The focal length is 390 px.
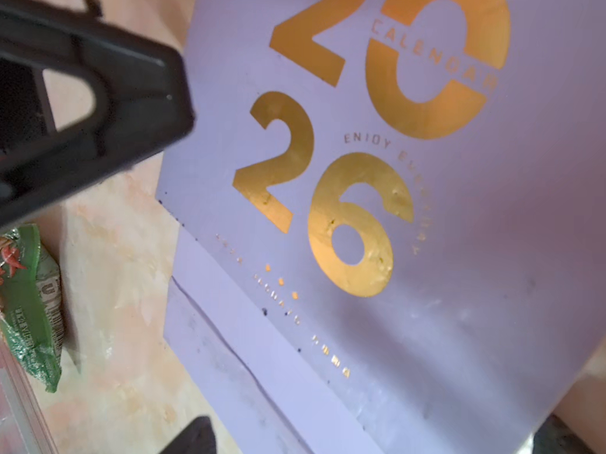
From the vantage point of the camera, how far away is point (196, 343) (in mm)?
200

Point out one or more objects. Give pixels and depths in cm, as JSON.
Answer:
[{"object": "lavender calendar", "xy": [505, 219], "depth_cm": 8.8}]

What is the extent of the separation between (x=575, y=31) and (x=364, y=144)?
0.186 ft

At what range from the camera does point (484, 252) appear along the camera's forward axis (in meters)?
0.093

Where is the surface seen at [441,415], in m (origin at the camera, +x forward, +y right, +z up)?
(0.109, 0.041, -0.051)

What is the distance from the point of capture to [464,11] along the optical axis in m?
0.083

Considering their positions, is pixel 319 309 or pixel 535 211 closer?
pixel 535 211

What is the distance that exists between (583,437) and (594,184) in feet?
0.184

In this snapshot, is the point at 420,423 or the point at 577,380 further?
the point at 420,423

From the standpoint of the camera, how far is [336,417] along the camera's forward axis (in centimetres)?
13.9

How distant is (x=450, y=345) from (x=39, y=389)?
0.434m

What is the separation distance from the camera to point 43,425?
41.8cm

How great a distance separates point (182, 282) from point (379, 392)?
0.376 ft

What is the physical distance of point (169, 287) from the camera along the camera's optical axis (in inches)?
8.35

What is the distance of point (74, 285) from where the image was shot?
31.3cm

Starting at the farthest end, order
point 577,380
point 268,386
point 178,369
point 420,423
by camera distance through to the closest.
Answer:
point 178,369, point 268,386, point 420,423, point 577,380

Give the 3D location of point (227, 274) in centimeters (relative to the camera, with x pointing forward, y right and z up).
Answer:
(17.1, -2.9, -1.8)

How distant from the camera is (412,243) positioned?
107 mm
